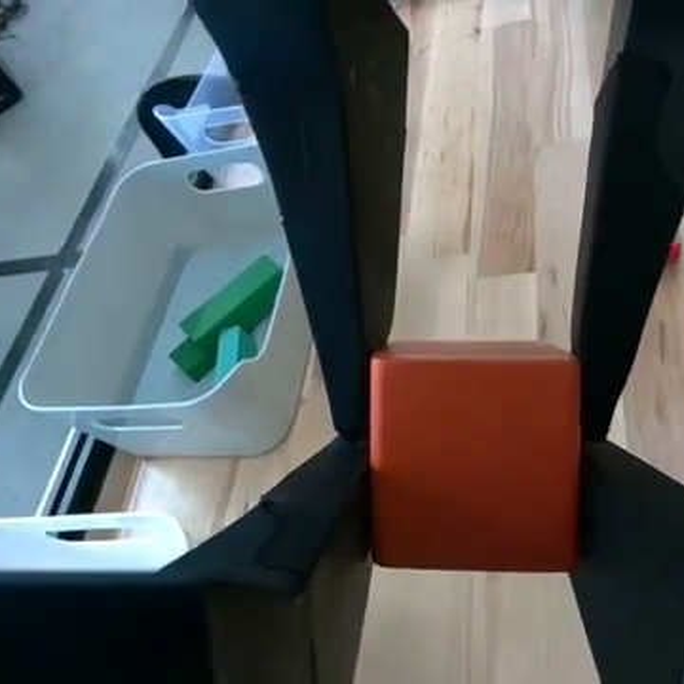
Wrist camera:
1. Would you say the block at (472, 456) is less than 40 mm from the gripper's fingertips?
Yes
